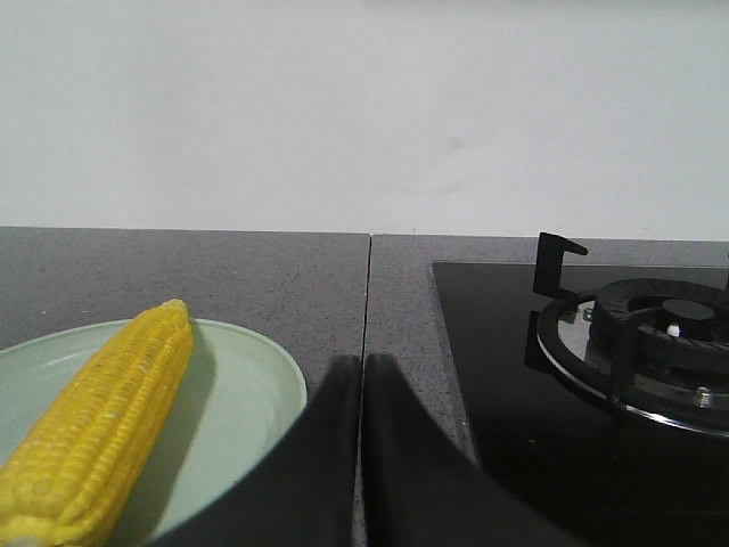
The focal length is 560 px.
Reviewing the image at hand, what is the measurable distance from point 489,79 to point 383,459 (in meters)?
0.543

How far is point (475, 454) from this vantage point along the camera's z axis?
0.957 feet

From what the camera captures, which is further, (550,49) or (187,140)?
(187,140)

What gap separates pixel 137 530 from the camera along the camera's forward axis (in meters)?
0.234

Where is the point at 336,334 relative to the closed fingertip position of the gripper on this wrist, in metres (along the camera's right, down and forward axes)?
(-0.022, 0.026, 0.287)

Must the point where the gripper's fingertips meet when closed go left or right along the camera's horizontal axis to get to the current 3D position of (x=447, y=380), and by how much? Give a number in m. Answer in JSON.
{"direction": "right", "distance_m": 0.050}

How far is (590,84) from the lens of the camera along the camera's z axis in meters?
0.567

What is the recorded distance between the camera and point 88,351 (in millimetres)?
349

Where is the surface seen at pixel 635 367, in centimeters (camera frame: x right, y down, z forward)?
(15.7, 6.5, 33.4)

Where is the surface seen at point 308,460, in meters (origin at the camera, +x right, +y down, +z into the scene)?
(-0.008, 0.028, 0.077)

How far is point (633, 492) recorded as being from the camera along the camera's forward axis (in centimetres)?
26.2

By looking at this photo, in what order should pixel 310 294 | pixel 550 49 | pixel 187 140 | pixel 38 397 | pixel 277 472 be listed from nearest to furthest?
1. pixel 277 472
2. pixel 38 397
3. pixel 310 294
4. pixel 550 49
5. pixel 187 140

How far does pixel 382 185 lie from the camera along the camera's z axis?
2.000ft

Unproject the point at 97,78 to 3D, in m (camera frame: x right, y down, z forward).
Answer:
(-0.276, -0.184, 0.584)

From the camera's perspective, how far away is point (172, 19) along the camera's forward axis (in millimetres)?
562

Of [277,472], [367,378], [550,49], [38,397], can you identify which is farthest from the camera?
[550,49]

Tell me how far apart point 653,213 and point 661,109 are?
0.358ft

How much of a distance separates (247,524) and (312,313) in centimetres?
37.9

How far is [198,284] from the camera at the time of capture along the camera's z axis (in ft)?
1.611

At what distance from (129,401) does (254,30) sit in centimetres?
42.6

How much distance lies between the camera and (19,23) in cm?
56.8

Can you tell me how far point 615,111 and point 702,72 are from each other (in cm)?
8.6

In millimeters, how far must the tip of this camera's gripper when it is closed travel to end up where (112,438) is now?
155

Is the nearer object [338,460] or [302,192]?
[338,460]

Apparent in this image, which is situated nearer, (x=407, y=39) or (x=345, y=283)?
(x=345, y=283)

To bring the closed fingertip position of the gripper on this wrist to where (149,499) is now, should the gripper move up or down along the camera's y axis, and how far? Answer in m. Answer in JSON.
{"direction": "down", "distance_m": 0.076}

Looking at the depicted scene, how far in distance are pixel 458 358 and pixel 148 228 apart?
41.3 cm
